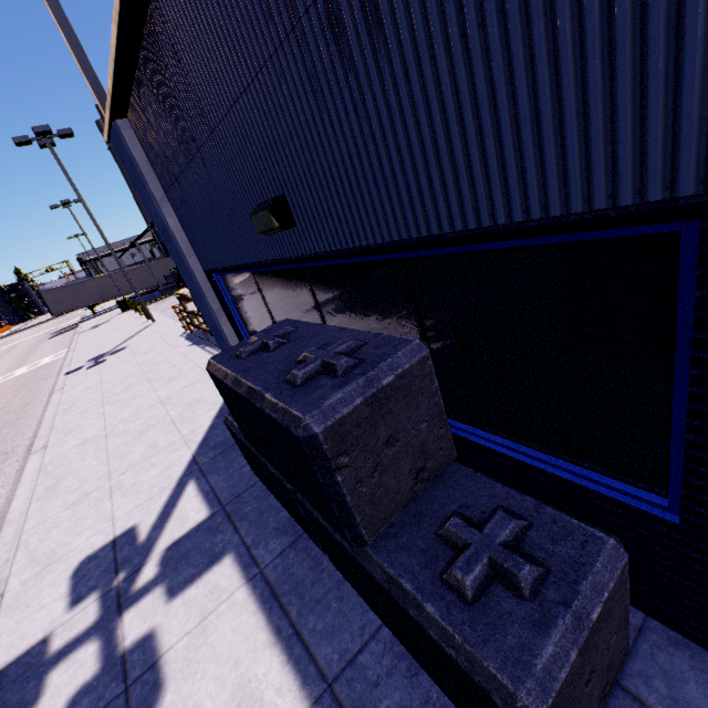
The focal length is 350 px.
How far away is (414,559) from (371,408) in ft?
2.95

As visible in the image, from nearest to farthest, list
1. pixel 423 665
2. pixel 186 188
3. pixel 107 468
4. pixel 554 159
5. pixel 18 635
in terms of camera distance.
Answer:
pixel 554 159
pixel 423 665
pixel 18 635
pixel 186 188
pixel 107 468

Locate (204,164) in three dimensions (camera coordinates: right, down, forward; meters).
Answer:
(-1.71, -2.17, 4.04)

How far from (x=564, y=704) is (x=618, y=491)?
3.46 feet

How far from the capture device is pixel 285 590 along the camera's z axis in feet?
10.4

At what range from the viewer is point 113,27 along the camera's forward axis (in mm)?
3436

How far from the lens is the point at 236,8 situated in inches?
93.7

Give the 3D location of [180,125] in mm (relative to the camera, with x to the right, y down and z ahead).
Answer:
(-1960, -2586, 4008)

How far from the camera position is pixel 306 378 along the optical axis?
2.16 meters

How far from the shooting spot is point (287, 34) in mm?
2154

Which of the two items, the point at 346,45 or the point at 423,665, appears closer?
the point at 346,45

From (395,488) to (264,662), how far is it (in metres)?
1.88

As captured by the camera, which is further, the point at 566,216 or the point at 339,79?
the point at 339,79

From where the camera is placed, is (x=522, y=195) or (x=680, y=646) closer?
(x=522, y=195)

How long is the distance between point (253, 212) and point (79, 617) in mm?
4451

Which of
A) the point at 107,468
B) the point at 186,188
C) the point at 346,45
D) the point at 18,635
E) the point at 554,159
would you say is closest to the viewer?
the point at 554,159

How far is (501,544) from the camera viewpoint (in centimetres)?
188

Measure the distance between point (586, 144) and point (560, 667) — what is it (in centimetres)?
207

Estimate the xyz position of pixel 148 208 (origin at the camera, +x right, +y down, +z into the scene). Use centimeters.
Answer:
(-365, -259, 630)

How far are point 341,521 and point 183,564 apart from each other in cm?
283

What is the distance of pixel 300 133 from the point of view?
251 cm

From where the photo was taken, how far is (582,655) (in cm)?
155

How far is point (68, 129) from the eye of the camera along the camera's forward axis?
17.0 m
